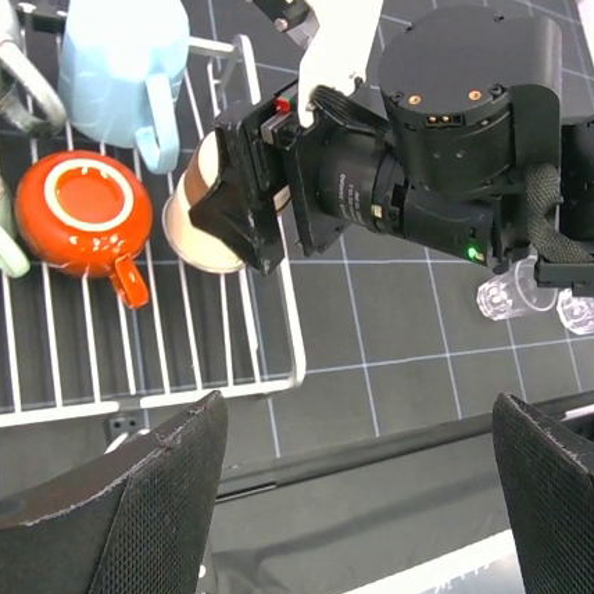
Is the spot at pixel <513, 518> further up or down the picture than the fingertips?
down
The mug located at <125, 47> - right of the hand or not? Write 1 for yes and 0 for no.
0
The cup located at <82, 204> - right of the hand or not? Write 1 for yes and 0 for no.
0
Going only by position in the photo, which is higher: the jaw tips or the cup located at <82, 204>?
the cup located at <82, 204>
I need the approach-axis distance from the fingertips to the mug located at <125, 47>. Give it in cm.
27.3 cm
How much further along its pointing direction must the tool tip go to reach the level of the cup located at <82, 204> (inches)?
8.0 in
